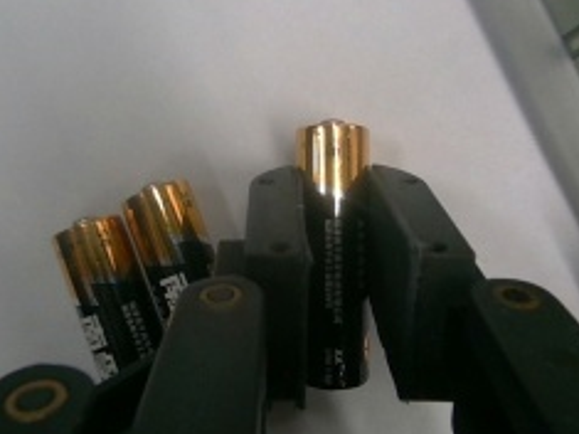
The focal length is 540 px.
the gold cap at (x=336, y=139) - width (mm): 12
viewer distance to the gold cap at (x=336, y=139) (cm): 8.9
